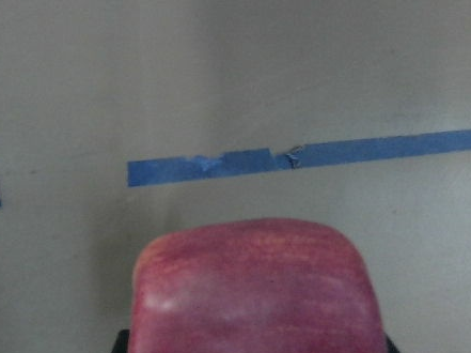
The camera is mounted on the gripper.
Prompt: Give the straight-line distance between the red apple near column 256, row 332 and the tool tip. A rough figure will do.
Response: roughly 3 centimetres

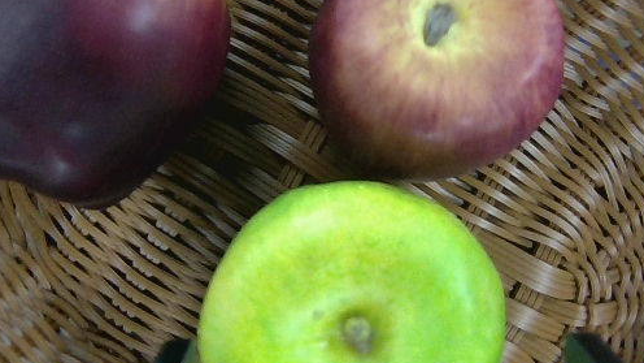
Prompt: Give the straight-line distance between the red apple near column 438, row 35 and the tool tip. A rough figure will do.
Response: roughly 8 centimetres

